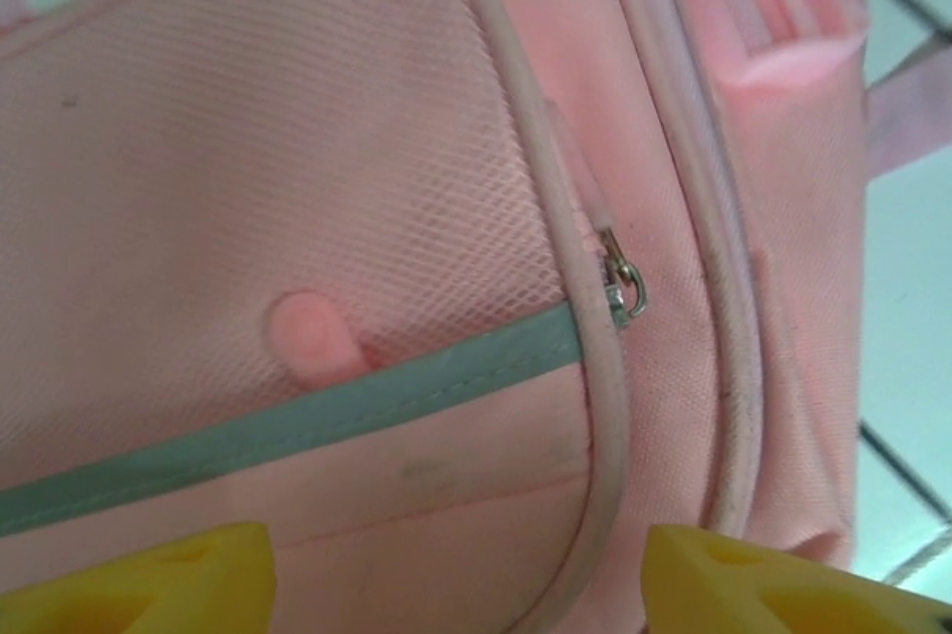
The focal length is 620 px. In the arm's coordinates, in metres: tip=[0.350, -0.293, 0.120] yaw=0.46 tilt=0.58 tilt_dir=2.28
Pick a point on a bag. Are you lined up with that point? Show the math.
Bag: pixel (320, 227)
Spot straight below the gripper: (466, 538)
Gap right in the picture ≈ -0.024 m
Gap up in the picture ≈ 0.052 m
Picture right, in the arm's axes = (cos(yaw), sin(yaw)) = (cos(0.46), sin(0.46)) = (0.896, 0.444)
Picture up, in the arm's axes = (-sin(yaw), cos(yaw)) = (-0.444, 0.896)
Move = gap right × picture right + gap up × picture up = -0.024 × (0.896, 0.444) + 0.052 × (-0.444, 0.896) = (-0.045, 0.036) m
Goal = tip + move = (0.350, -0.293) + (-0.045, 0.036) = (0.305, -0.257) m
Distance to move = √((-0.045)² + 0.036²) = 0.058 m
Lined up (within 0.02 m)? 0.058 ≥ 0.02, so no
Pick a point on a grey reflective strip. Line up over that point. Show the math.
Grey reflective strip: pixel (480, 365)
Spot straight below the gripper: (466, 538)
Gap right in the picture ≈ 0.003 m
Gap up in the picture ≈ 0.029 m
Picture right, in the arm's axes = (cos(yaw), sin(yaw)) = (cos(0.46), sin(0.46)) = (0.896, 0.444)
Picture up, in the arm's axes = (-sin(yaw), cos(yaw)) = (-0.444, 0.896)
Move = gap right × picture right + gap up × picture up = 0.003 × (0.896, 0.444) + 0.029 × (-0.444, 0.896) = (-0.010, 0.027) m
Goal = tip + move = (0.350, -0.293) + (-0.010, 0.027) = (0.340, -0.266) m
Distance to move = √((-0.010)² + 0.027²) = 0.029 m
Lined up to begin with (within 0.02 m)? 0.029 ≥ 0.02, so no
